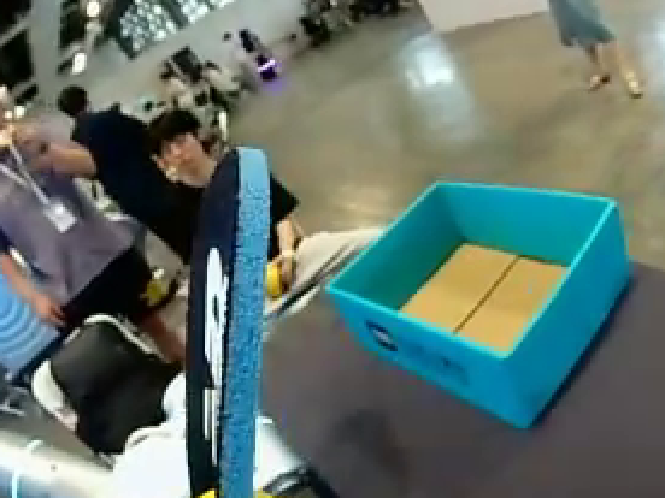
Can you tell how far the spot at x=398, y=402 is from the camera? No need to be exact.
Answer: 727 mm
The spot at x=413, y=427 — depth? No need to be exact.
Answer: 677 mm
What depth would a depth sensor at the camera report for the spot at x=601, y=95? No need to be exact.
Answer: 2979 mm
